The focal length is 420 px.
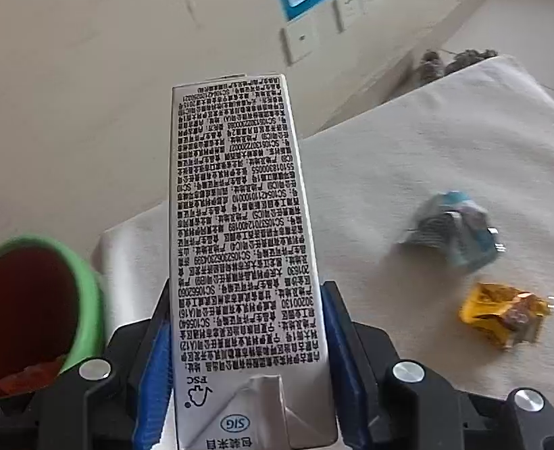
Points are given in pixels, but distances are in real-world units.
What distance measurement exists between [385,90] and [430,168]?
0.840 meters

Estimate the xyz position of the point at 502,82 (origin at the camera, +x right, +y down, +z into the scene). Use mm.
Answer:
(284, -170, 440)

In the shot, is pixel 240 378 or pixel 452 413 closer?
pixel 452 413

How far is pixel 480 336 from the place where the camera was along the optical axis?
284 mm

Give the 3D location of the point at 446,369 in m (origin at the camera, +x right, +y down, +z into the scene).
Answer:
(0.126, 0.108, 0.277)

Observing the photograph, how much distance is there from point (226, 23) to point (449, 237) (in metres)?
0.561

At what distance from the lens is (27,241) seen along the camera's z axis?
1.356ft

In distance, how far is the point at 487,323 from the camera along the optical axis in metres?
0.266

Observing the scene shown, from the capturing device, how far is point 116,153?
647 millimetres

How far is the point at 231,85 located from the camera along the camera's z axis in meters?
0.118

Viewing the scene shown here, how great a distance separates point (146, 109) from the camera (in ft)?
2.125

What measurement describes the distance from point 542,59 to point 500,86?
995mm

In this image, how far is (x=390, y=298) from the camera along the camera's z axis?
0.324m

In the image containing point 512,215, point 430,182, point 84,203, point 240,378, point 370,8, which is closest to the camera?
point 240,378

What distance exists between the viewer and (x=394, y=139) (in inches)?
16.81

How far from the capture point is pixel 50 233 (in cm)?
62.2

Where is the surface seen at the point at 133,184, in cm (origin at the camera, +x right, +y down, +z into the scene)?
(-25.3, -6.9, 70.2)

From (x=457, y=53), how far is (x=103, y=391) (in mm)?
1445

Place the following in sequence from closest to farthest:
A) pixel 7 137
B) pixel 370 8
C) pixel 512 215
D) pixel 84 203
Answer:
pixel 512 215 → pixel 7 137 → pixel 84 203 → pixel 370 8

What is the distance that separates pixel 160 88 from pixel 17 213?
0.313m

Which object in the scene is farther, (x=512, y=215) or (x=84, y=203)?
(x=84, y=203)

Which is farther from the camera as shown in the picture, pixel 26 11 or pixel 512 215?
pixel 26 11

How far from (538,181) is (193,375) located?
0.384 m
